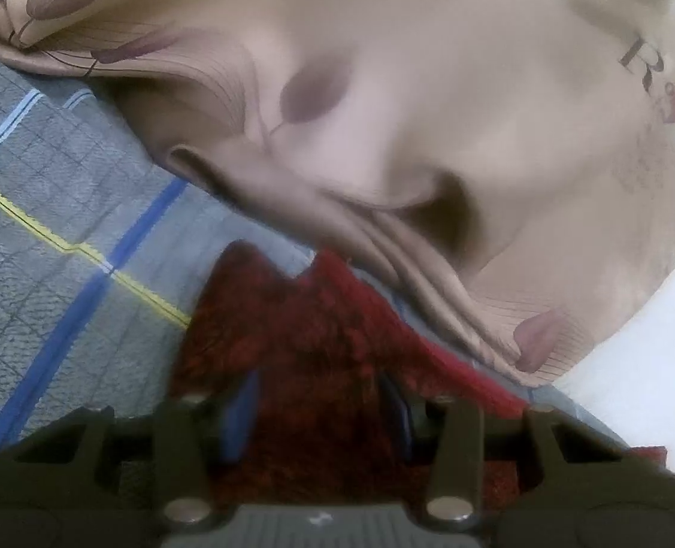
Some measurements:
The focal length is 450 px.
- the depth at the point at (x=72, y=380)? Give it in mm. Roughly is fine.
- Roughly 115 millimeters.
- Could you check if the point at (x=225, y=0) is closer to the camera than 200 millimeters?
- No.
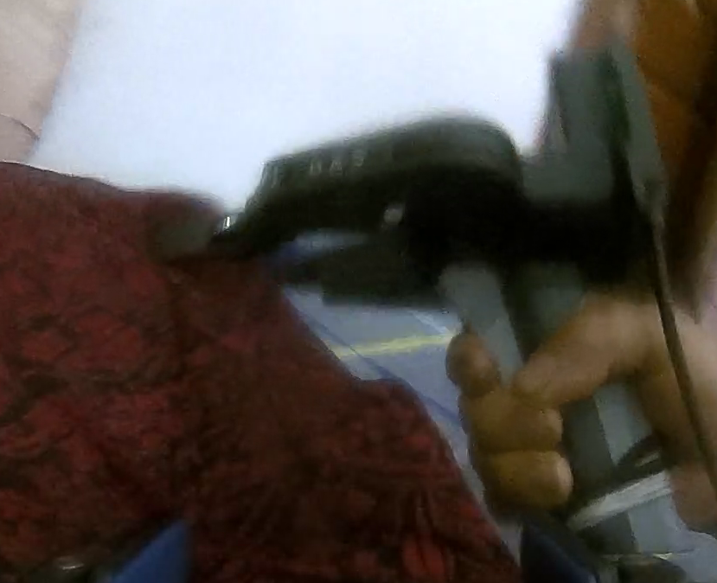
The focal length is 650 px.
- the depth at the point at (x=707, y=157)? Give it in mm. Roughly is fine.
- Roughly 974 millimeters.
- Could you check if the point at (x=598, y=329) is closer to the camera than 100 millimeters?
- No.
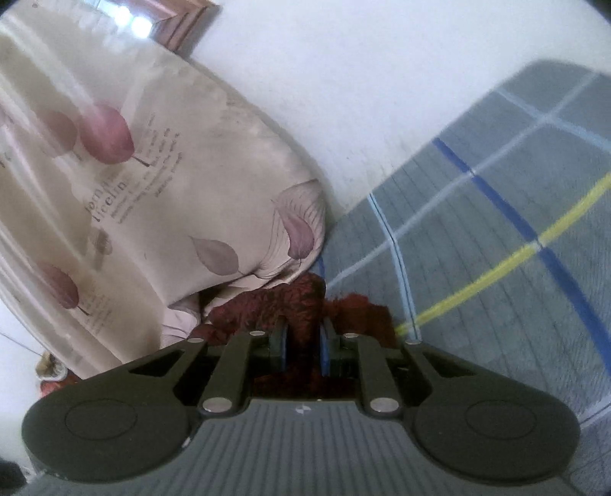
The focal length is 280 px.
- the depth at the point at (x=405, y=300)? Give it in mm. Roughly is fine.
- Roughly 207 millimeters.
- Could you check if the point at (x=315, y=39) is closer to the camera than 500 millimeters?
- Yes.
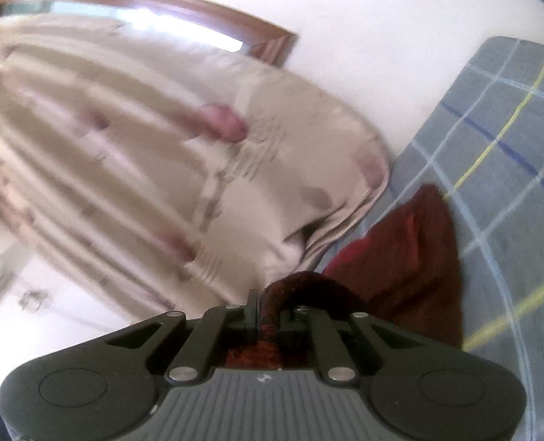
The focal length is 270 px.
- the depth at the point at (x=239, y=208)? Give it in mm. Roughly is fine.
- Roughly 735 millimeters.
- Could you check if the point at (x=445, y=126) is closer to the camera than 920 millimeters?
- Yes.
